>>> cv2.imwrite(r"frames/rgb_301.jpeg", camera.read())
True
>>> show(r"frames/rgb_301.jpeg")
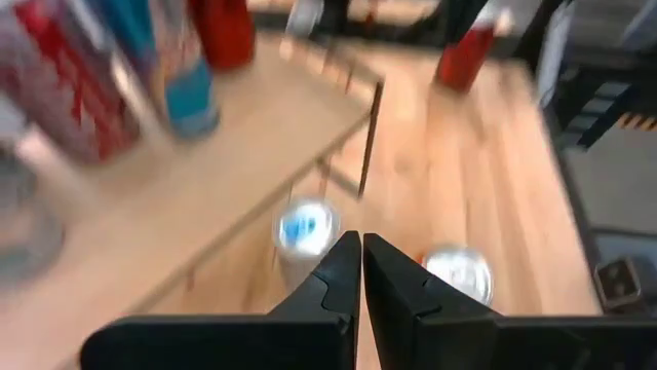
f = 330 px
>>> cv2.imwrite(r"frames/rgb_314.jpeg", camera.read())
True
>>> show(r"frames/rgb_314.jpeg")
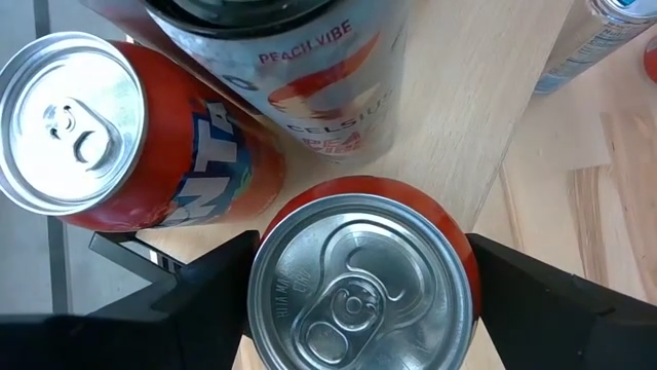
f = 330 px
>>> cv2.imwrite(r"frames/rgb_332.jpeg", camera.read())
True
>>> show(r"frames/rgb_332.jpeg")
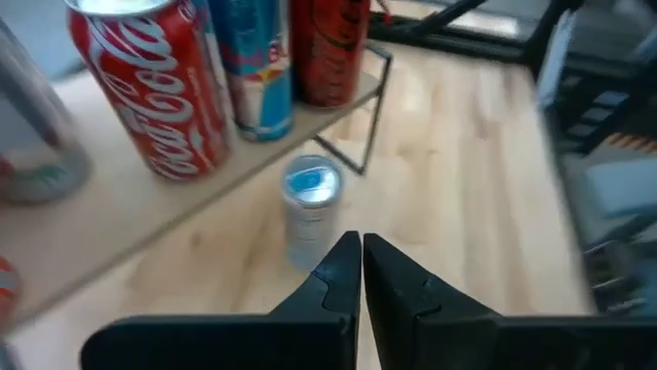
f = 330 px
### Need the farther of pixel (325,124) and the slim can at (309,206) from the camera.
pixel (325,124)

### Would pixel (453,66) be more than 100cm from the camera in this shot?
no

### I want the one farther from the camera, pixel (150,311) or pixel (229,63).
pixel (150,311)

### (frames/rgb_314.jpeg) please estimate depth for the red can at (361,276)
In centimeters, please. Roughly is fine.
approximately 8cm

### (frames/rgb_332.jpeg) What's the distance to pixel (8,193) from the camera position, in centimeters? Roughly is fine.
approximately 21cm

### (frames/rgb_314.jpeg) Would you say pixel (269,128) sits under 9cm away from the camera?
no

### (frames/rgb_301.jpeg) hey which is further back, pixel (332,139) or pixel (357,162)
pixel (357,162)

